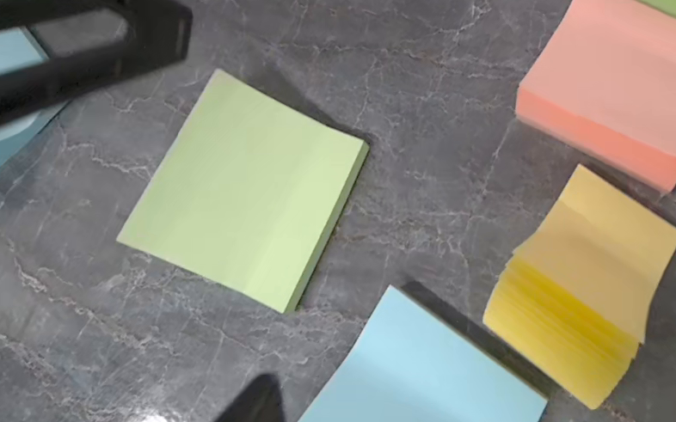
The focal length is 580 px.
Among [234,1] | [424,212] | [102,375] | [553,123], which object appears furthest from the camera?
[234,1]

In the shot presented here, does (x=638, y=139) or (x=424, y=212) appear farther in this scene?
(x=424, y=212)

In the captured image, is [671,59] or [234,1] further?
[234,1]

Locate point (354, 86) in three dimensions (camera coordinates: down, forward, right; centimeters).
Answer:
(-6.2, 30.9, 1.0)

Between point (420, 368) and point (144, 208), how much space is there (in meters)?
0.158

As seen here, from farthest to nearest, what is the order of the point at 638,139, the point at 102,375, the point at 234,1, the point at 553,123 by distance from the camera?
the point at 234,1, the point at 102,375, the point at 553,123, the point at 638,139

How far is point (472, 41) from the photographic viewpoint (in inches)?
11.49

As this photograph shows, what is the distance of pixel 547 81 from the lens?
249 millimetres

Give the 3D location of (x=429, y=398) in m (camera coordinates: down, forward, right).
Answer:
(0.068, 0.251, 0.039)

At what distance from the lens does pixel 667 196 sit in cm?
24.4

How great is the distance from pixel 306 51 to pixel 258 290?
0.386ft

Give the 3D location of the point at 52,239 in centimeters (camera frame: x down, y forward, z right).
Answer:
(0.8, 34.0, -13.5)

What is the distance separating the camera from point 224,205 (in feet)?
1.005

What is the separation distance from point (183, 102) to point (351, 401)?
17.3cm

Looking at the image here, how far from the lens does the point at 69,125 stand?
355mm

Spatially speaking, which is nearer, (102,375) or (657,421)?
(657,421)

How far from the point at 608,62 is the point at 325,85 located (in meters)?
0.147

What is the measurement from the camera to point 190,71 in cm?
34.1

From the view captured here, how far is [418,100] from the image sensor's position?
29.5 centimetres

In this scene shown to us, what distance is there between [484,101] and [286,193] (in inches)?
4.13

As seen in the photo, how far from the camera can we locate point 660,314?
0.237m

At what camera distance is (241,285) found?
11.62 inches

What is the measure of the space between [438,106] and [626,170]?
0.320 ft
